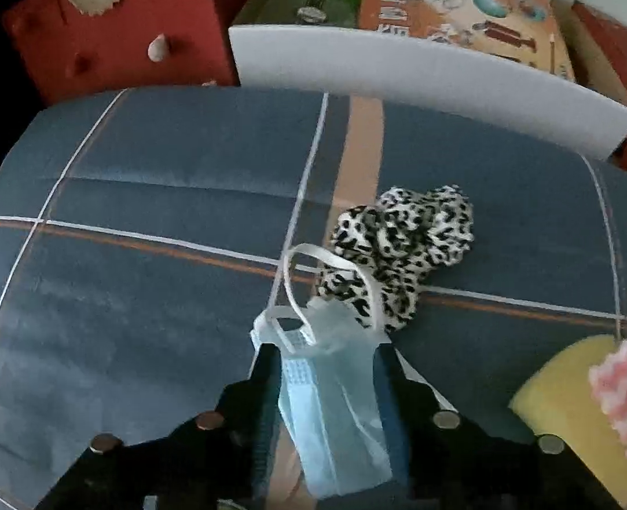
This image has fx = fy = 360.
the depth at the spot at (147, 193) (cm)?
The depth is 22.5 centimetres.
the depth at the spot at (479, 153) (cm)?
The depth is 23.9 centimetres.
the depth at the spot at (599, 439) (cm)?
The depth is 11.0 centimetres.
